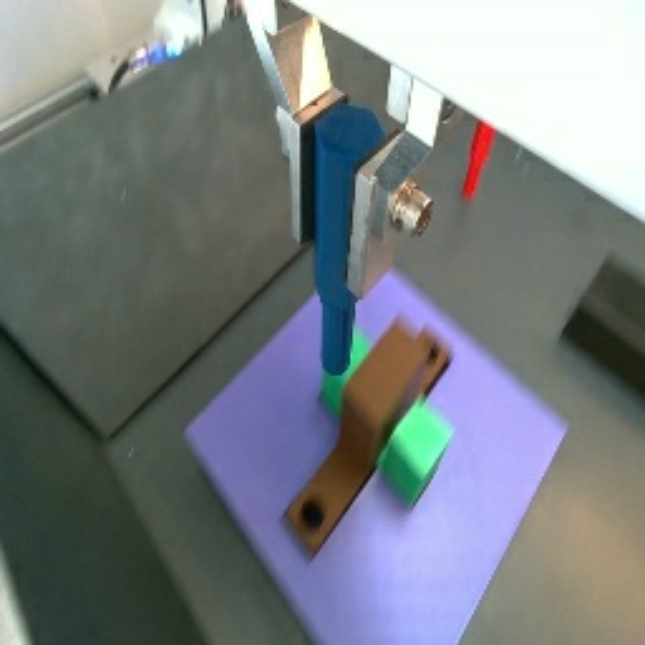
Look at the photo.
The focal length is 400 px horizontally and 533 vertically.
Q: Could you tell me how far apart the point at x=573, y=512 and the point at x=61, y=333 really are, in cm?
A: 47.9 centimeters
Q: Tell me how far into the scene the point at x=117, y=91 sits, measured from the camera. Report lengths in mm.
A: 374 millimeters
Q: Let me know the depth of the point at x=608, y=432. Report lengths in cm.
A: 38.2 centimeters
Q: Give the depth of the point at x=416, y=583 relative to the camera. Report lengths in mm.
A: 278 millimeters
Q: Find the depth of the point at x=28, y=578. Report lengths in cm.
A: 20.9 centimeters
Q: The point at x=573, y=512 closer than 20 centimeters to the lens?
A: No
